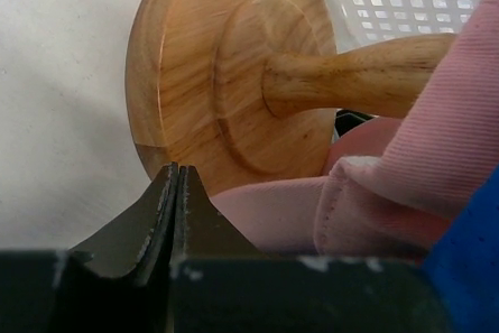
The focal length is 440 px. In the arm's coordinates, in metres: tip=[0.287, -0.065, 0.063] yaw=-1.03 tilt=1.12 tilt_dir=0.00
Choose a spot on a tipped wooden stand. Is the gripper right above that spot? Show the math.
Tipped wooden stand: pixel (211, 59)
Where the gripper would land: (102, 162)
Error right in the picture ≈ 0.039 m
Error up in the picture ≈ 0.044 m
Picture right, in the arm's axes = (cos(yaw), sin(yaw)) = (cos(-1.03), sin(-1.03)) = (0.515, -0.857)
Picture up, in the arm's axes = (-sin(yaw), cos(yaw)) = (0.857, 0.515)
Move = error right × picture right + error up × picture up = 0.039 × (0.515, -0.857) + 0.044 × (0.857, 0.515) = (0.058, -0.011) m
Target = tip + move = (0.287, -0.065) + (0.058, -0.011) = (0.345, -0.076) m
Length of the move = √(0.058² + (-0.011)²) = 0.059 m
Lined up (within 0.02 m)? 0.059 ≥ 0.02, so no
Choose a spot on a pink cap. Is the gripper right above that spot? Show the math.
Pink cap: pixel (469, 104)
Where the gripper would land: (102, 162)
Error right in the picture ≈ -0.011 m (as if seen from straight overhead; perspective puts the point's pixel right of the landing spot)
Error up in the picture ≈ 0.021 m
Picture right, in the arm's axes = (cos(yaw), sin(yaw)) = (cos(-1.03), sin(-1.03)) = (0.515, -0.857)
Picture up, in the arm's axes = (-sin(yaw), cos(yaw)) = (0.857, 0.515)
Move = error right × picture right + error up × picture up = -0.011 × (0.515, -0.857) + 0.021 × (0.857, 0.515) = (0.012, 0.020) m
Target = tip + move = (0.287, -0.065) + (0.012, 0.020) = (0.299, -0.045) m
Length of the move = √(0.012² + 0.020²) = 0.023 m
Lined up (within 0.02 m)? 0.023 ≥ 0.02, so no
